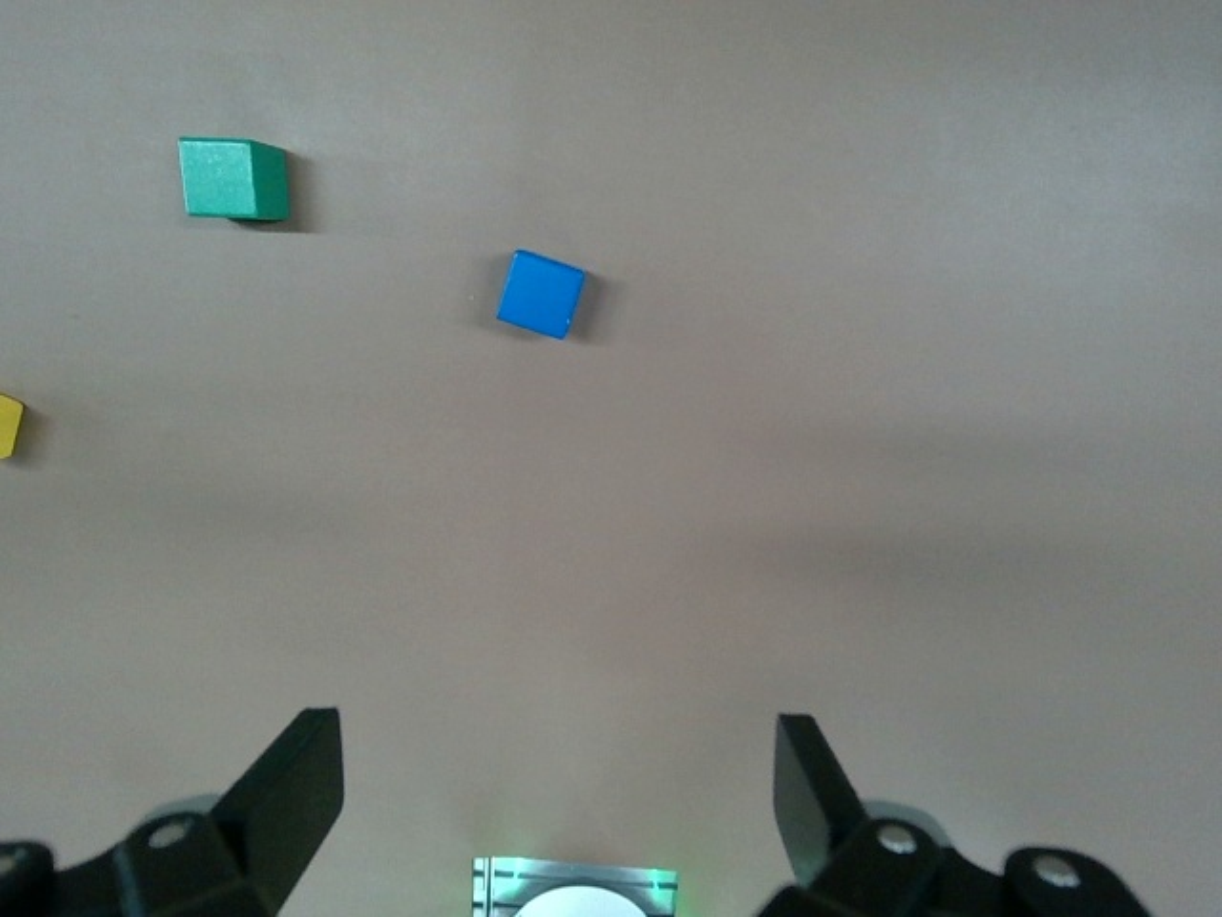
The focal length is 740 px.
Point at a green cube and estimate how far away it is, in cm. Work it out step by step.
Pixel: (235, 180)
Edges: (234, 138), (234, 218)
Size in pixels = 218 - 138 = 80 px
Physical size ≈ 5.1 cm
Distance from the camera = focal length · physical size / size in pixels = 740 · 5.1 / 80 = 47.2 cm
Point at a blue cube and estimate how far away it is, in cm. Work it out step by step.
Pixel: (541, 295)
Edges: (506, 284), (575, 305)
Size in pixels = √((575 - 506)² + (305 - 284)²) = 72 px
Physical size ≈ 5.0 cm
Distance from the camera = focal length · physical size / size in pixels = 740 · 5.0 / 72 = 51.4 cm
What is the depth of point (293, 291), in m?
0.55
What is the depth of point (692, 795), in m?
0.67
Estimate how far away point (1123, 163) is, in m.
0.52
